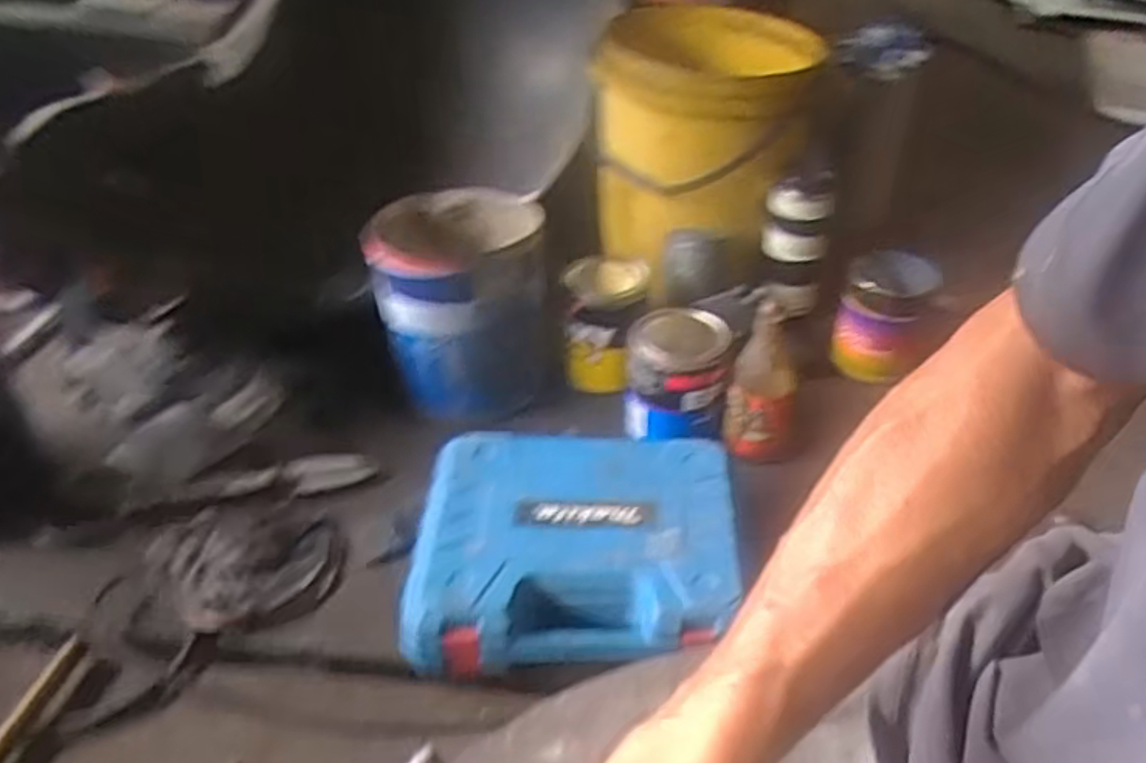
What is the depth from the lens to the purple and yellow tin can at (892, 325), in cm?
108.5
